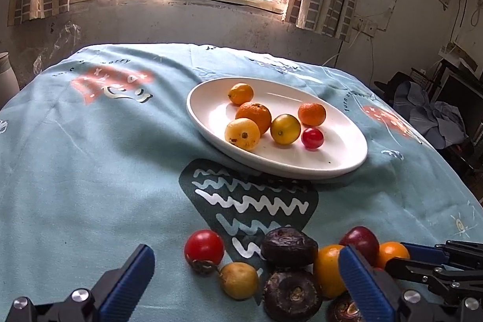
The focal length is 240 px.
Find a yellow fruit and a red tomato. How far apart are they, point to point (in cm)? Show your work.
Yellow fruit: pixel (240, 280), depth ~ 14.9 cm
Red tomato: pixel (204, 246), depth ~ 16.0 cm
Difference in the image plane ~ 3.2 cm
Depth difference = 16.0 - 14.9 = 1.1 cm
Distance = sqrt(difference in the image plane**2 + depth difference**2) = sqrt(3.2**2 + 1.1**2) = 3.4 cm
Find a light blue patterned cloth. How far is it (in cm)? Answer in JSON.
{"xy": [69, 173], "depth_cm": 19.1}
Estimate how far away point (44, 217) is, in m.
0.153
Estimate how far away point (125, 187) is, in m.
0.200
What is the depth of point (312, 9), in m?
0.778
